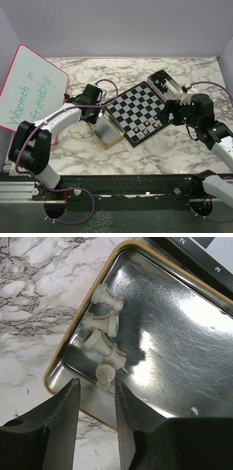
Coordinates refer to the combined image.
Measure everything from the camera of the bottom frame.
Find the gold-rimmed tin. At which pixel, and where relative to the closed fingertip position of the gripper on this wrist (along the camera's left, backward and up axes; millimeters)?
(215,343), offset (-97, -32, 29)

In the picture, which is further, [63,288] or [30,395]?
[30,395]

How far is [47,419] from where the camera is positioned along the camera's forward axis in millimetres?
76

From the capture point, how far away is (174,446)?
3.4 cm

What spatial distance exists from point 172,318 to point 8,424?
0.470 feet

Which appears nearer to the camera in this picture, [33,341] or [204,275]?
[204,275]

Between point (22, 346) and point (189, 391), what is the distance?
162mm

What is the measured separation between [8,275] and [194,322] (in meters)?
0.16

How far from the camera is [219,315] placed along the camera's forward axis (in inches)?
6.76

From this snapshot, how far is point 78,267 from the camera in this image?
0.17 meters

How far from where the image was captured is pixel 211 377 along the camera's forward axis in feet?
0.63

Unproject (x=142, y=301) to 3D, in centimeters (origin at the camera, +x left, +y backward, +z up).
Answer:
(-2.1, -17.1, 4.2)

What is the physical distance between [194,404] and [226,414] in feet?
0.11

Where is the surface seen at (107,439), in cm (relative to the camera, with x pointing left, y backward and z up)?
(0.9, -22.8, -9.4)

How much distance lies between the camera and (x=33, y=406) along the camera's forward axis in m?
0.22

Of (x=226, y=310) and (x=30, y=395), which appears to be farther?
(x=30, y=395)

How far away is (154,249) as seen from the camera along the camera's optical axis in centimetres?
15.9

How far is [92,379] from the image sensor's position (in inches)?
7.65
